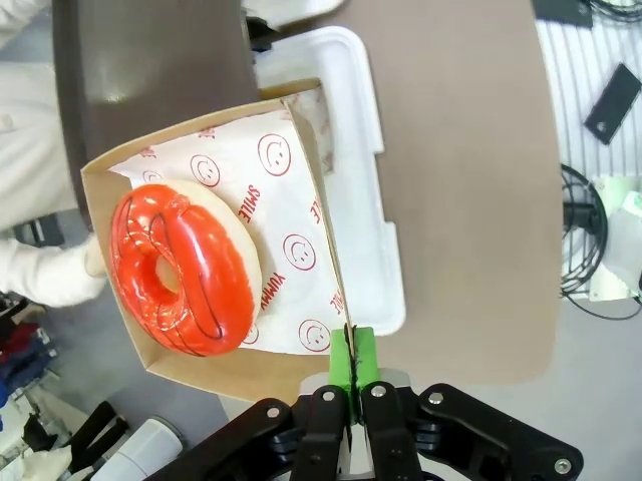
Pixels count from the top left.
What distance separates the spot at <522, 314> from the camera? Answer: The camera is 49.4 cm from the spot at <522, 314>.
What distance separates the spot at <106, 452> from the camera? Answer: The camera is 290.2 cm from the spot at <106, 452>.
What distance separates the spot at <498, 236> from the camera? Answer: The camera is 47.3 cm from the spot at <498, 236>.
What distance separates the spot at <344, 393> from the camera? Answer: The camera is 10.9 cm from the spot at <344, 393>.
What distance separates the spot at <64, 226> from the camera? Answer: The camera is 223.7 cm from the spot at <64, 226>.
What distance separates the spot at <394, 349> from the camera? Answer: The camera is 58.9 cm from the spot at <394, 349>.
